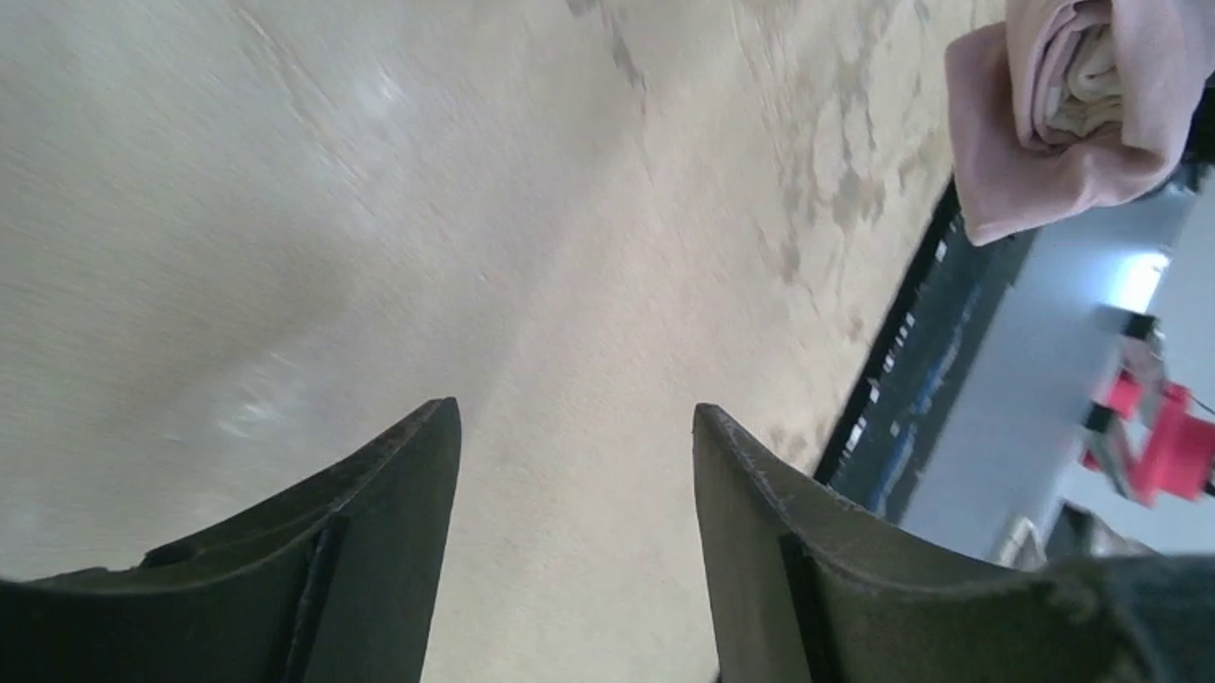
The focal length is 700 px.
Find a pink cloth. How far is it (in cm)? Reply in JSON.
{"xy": [1036, 172], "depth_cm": 16.0}
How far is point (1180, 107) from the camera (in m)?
0.136
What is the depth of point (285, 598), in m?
0.067
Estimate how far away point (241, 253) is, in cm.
15.0
